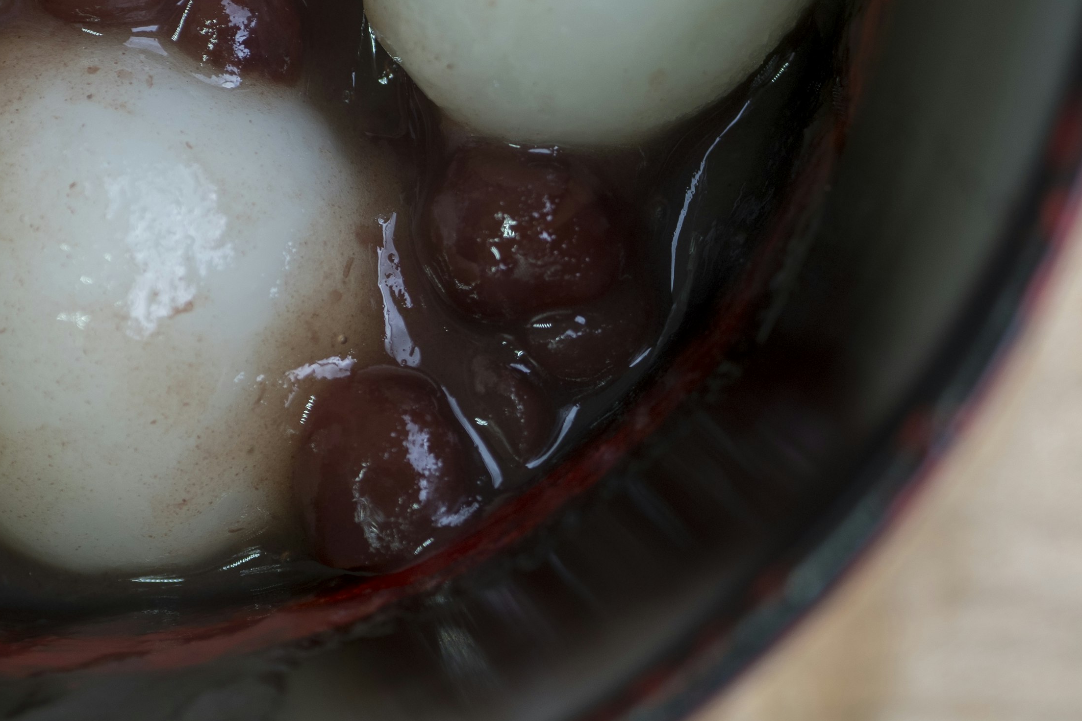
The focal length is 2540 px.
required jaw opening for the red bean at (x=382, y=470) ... 0.9 cm
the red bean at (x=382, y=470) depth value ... 12.3 cm
